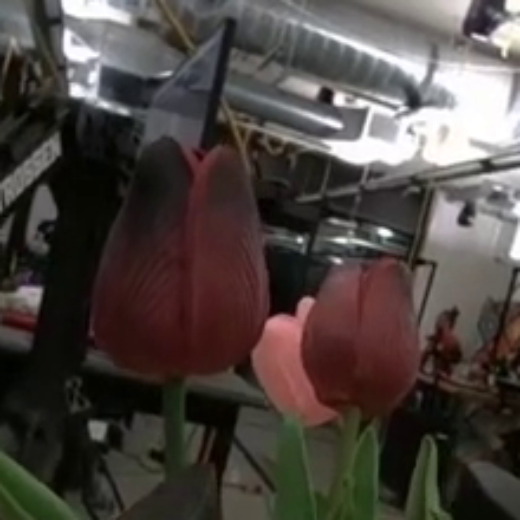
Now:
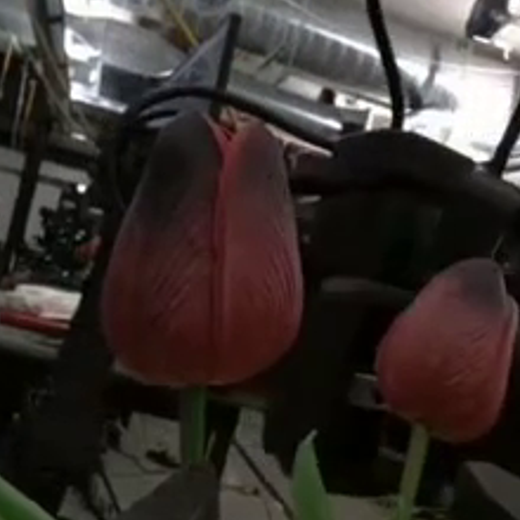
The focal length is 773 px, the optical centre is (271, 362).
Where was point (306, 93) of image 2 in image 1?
[304, 92]
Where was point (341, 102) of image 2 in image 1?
[340, 101]
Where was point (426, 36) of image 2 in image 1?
[424, 35]
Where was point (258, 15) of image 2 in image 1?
[256, 15]
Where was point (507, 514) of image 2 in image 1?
on the gripper
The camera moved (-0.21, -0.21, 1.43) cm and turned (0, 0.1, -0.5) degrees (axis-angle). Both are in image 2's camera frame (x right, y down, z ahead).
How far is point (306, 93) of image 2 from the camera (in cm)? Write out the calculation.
Same point in image 1: (304, 92)
Lens distortion: small
Corrected for the turn = (304, 92) rotated by (0, -0.1, 0.5) degrees = (305, 92)
Shift in x = 305 - 306 = -1 px, too small to triangulate
Estimated depth ≈ 511.9 cm
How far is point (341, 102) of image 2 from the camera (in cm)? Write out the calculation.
Same point in image 1: (340, 101)
Lens distortion: small
Corrected for the turn = (340, 101) rotated by (0, -0.1, 0.5) degrees = (341, 102)
Shift in x = 341 - 341 = 0 px, too small to triangulate
Estimated depth ≈ 511.6 cm
